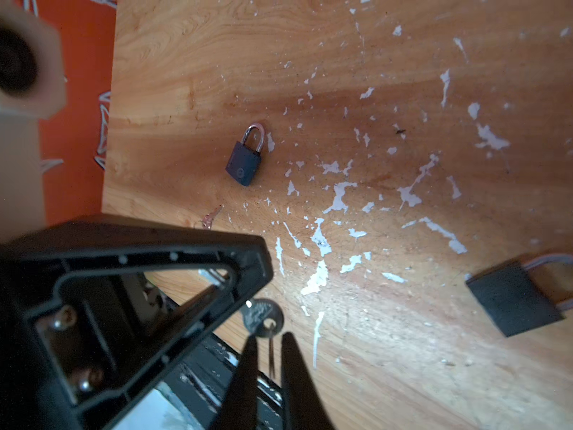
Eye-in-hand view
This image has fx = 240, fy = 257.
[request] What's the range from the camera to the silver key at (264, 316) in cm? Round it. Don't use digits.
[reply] nine centimetres
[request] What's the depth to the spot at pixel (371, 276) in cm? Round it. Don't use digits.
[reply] twenty centimetres
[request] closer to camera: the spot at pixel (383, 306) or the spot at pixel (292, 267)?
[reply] the spot at pixel (383, 306)
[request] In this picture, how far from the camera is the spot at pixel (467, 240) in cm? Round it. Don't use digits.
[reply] seventeen centimetres
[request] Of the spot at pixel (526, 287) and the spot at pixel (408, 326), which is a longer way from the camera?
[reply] the spot at pixel (408, 326)
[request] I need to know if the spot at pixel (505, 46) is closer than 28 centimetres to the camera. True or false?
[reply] true
